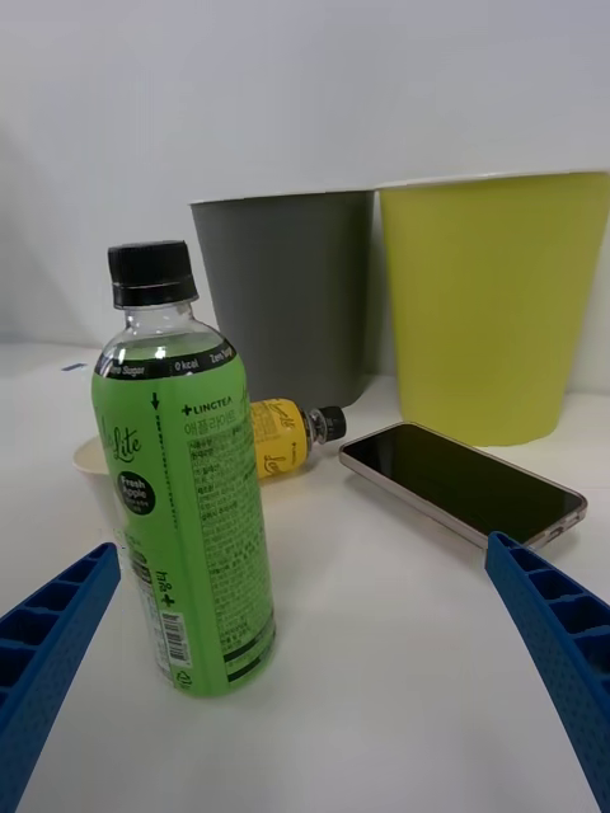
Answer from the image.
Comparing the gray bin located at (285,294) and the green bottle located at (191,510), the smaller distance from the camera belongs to the green bottle.
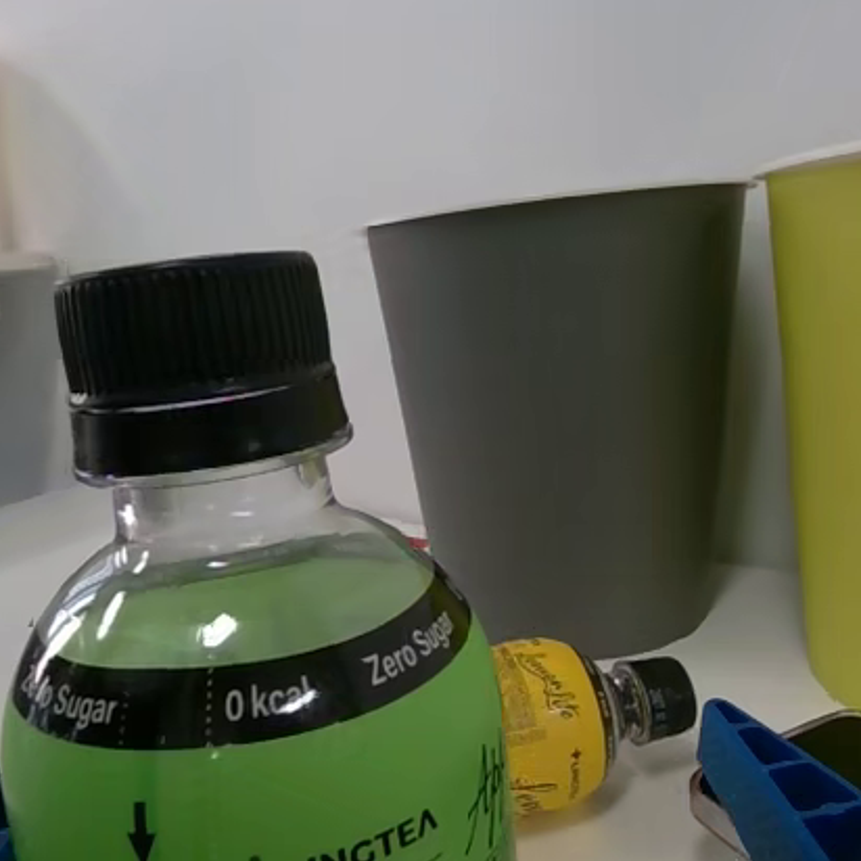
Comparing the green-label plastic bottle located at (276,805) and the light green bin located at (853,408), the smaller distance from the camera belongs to the green-label plastic bottle.
